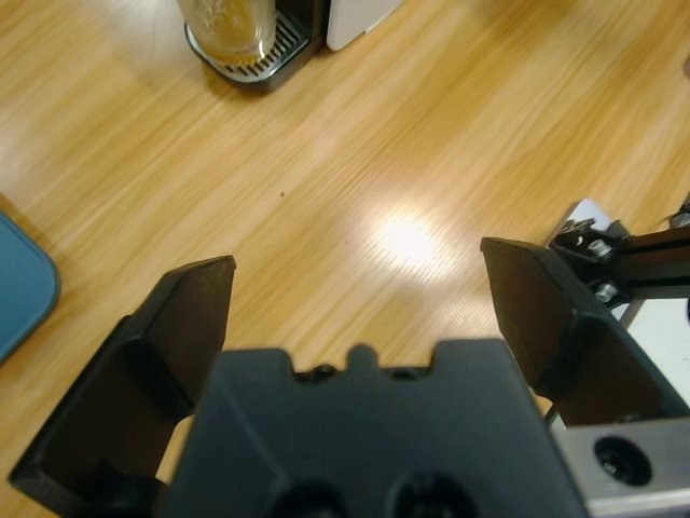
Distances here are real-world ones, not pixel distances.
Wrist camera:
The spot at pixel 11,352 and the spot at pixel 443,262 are three hundred fifty-nine millimetres apart.
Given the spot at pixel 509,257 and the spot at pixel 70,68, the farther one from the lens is the spot at pixel 70,68.
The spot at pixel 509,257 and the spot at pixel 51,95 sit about three hundred fifty-nine millimetres from each other.
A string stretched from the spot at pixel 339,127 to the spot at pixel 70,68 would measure two hundred twenty-six millimetres.
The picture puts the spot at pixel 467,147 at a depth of three hundred seventeen millimetres.
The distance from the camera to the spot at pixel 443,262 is three hundred four millimetres.
